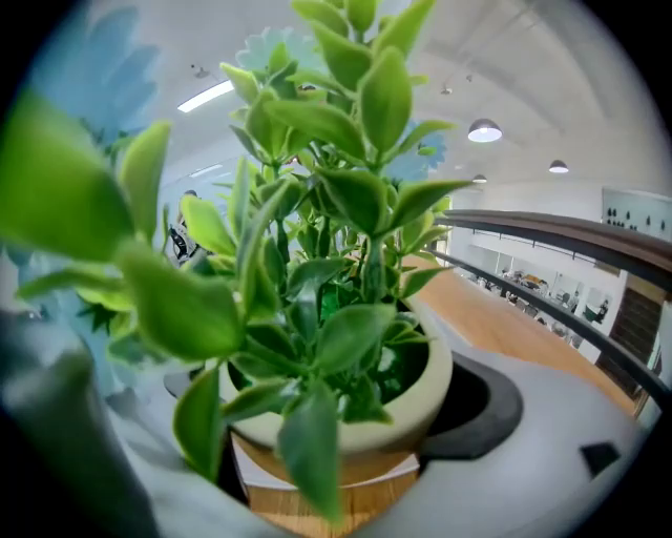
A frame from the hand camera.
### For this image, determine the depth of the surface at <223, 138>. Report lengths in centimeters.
231.6 centimeters.

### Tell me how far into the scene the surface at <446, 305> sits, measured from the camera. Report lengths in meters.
0.342 meters.

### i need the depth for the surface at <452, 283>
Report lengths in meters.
0.449 meters.

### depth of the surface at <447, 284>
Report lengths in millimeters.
445 millimeters.

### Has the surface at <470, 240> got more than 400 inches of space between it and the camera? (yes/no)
No.

